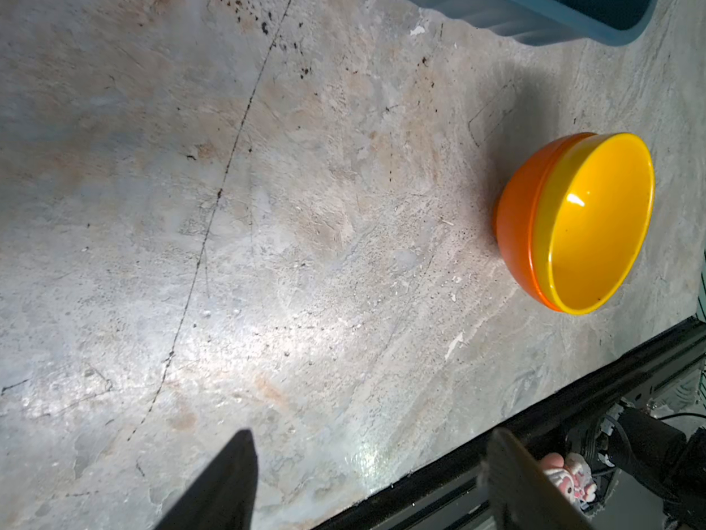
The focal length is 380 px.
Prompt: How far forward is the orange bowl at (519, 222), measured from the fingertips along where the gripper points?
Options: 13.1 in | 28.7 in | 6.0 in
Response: 6.0 in

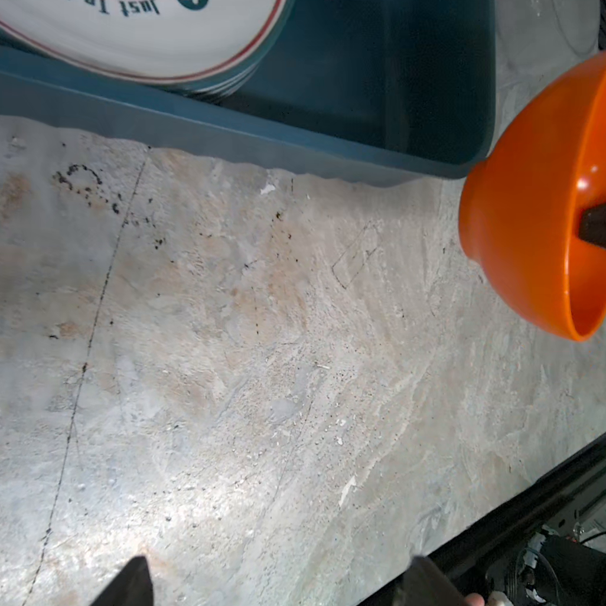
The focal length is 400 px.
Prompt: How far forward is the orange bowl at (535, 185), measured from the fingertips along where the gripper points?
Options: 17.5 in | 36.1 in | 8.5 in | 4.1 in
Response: 4.1 in

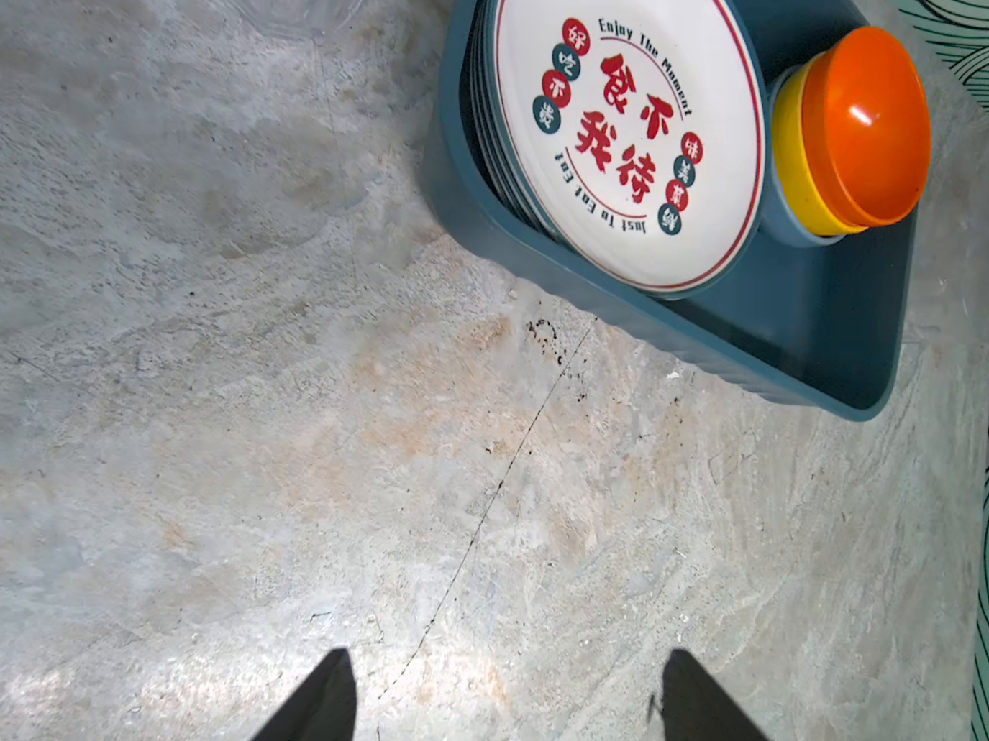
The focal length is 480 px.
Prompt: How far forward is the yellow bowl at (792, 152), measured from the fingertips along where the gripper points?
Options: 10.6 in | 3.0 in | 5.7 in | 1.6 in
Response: 10.6 in

